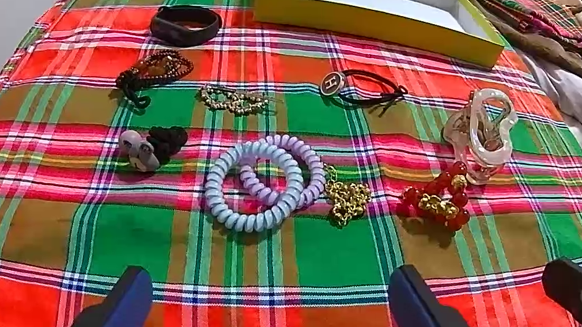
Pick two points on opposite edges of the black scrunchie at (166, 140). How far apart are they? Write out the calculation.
True size ≈ 2.1 cm
Edge pixels: (153, 126), (177, 152)
Apparent size = sqrt((177 - 153)^2 + (152 - 126)^2) = 35 px
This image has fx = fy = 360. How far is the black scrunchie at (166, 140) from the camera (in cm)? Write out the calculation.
Depth = focal length * true size / apparent size = 360 * 2.1 / 35 = 21.6 cm
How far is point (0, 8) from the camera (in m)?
0.62
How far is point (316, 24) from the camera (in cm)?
32.1
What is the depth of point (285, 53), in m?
0.29
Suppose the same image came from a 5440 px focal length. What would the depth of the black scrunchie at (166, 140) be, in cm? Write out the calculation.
Depth = focal length * true size / apparent size = 5440 * 2.1 / 35 = 326.4 cm
